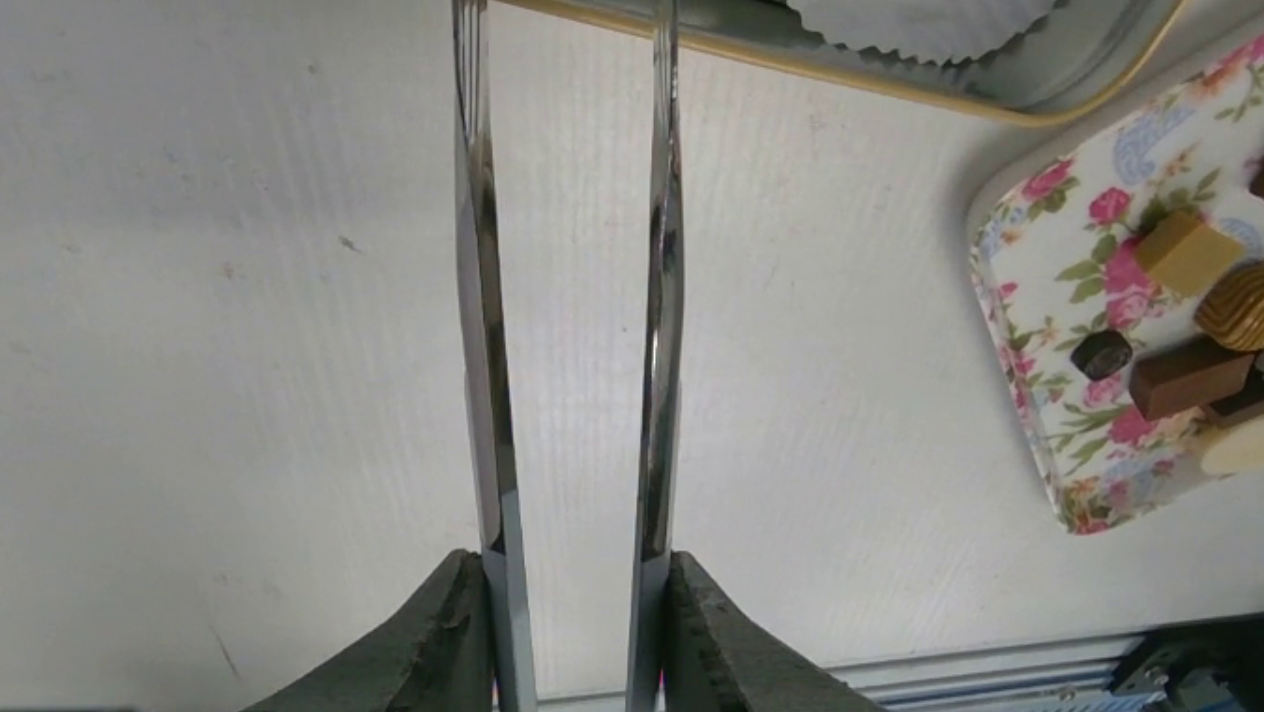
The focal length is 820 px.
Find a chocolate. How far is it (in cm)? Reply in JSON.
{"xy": [1190, 375], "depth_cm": 29.3}
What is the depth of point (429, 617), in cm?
10.4
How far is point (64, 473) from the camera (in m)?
0.272
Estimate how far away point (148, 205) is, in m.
0.211
